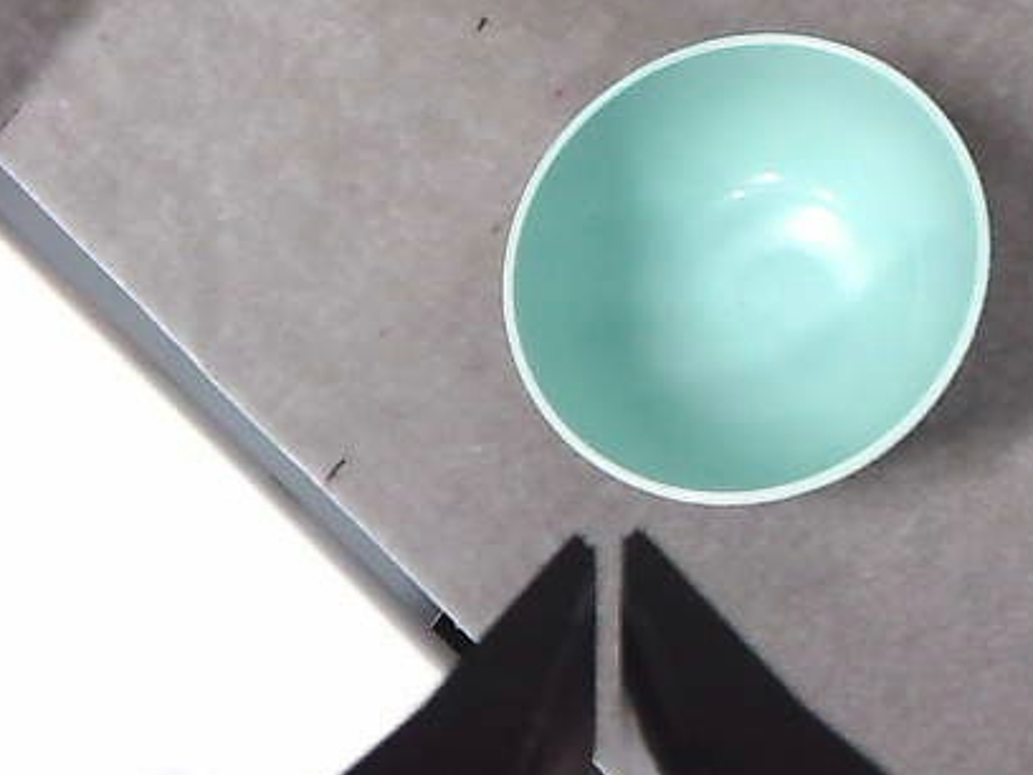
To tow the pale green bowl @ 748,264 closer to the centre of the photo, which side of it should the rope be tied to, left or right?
left
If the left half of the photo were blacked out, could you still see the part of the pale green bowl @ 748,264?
yes
